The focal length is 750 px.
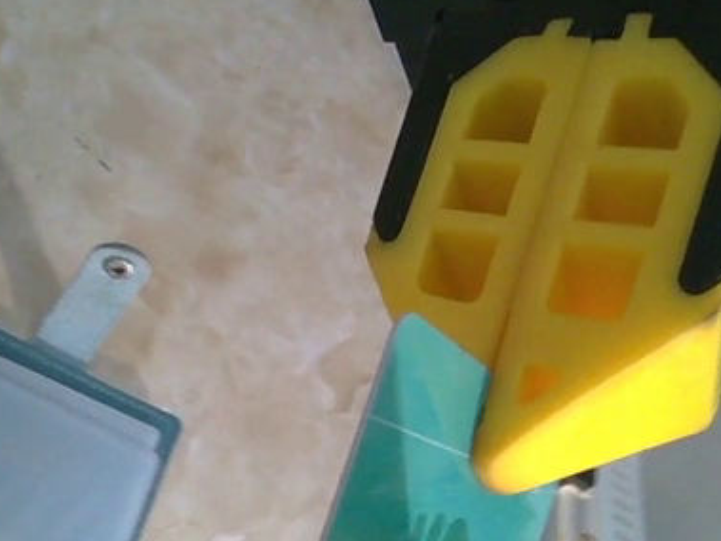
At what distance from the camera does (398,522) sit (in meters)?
0.088

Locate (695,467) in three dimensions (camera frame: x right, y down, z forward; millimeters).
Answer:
(228, 134, 507)

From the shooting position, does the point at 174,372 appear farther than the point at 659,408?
Yes

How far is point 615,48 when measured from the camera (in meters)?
0.108

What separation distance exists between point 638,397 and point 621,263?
0.70 inches

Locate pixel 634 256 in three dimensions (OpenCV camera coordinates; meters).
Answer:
(0.035, -0.002, 0.099)

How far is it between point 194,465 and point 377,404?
22.0cm

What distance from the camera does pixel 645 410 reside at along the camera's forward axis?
0.336 ft

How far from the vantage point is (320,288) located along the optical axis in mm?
378

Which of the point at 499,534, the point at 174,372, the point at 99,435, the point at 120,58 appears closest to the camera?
the point at 499,534

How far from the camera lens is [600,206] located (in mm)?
108

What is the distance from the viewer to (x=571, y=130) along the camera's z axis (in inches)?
4.23

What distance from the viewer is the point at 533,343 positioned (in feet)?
0.330

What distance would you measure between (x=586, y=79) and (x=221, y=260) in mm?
259

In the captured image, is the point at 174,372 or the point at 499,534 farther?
the point at 174,372

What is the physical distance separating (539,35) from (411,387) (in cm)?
6.1

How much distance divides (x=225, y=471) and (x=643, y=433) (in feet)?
0.689

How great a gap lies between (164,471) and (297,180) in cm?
19.8

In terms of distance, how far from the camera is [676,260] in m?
0.095

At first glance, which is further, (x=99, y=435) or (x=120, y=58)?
(x=120, y=58)

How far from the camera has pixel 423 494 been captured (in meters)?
0.091

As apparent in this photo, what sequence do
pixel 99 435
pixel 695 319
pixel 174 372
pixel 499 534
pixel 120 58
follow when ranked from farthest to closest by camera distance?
pixel 120 58
pixel 174 372
pixel 99 435
pixel 499 534
pixel 695 319

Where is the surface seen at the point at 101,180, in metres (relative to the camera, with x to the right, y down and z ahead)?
(-0.115, -0.040, 0.331)
